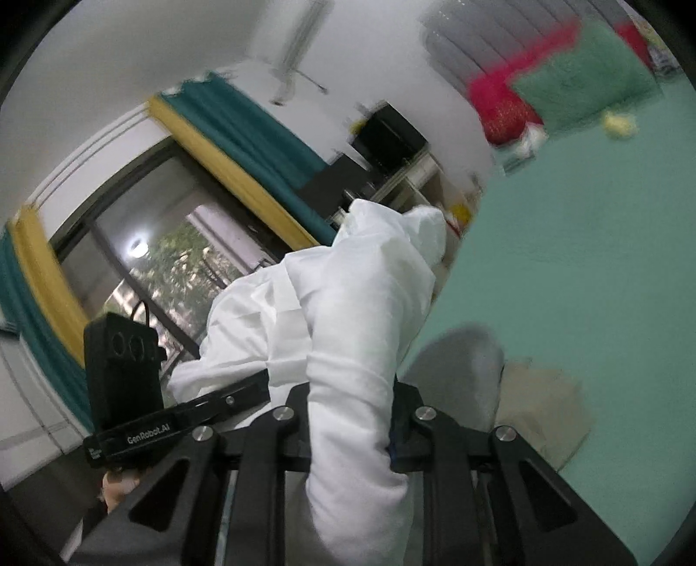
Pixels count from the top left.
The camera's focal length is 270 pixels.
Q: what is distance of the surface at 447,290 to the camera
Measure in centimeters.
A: 64.3 centimeters
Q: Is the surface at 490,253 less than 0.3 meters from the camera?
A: No
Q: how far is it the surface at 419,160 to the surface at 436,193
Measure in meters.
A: 0.319 meters
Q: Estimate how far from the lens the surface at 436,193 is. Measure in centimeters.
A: 181.2 centimeters
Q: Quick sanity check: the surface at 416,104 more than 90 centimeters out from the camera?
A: Yes
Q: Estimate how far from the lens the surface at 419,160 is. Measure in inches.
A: 62.5 inches
